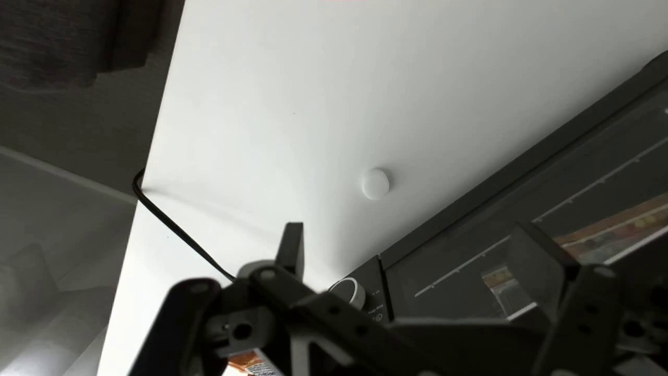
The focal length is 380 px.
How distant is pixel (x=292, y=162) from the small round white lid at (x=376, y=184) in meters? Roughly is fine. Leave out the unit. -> 0.08
